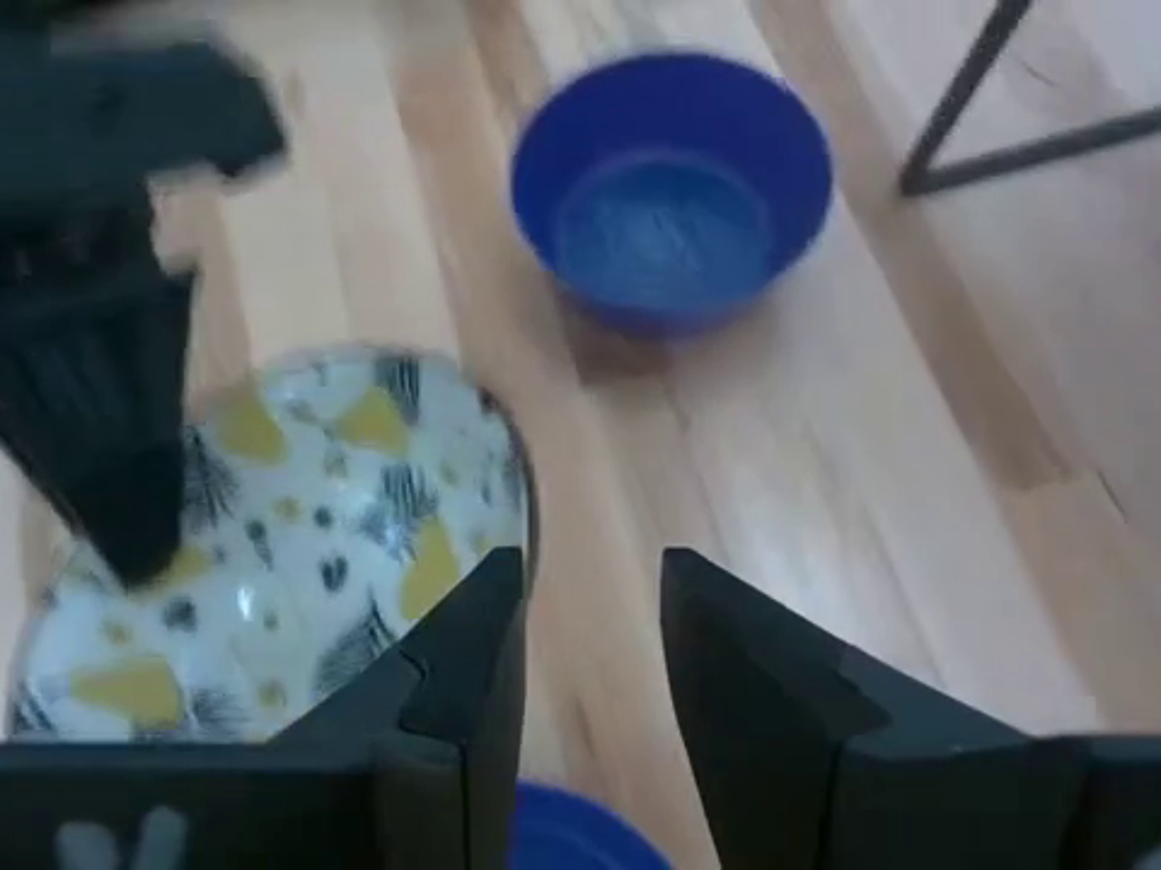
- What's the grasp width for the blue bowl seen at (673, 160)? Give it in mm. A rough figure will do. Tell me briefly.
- It's about 110 mm across.
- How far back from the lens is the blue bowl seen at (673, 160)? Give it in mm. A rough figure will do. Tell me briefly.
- 332 mm.
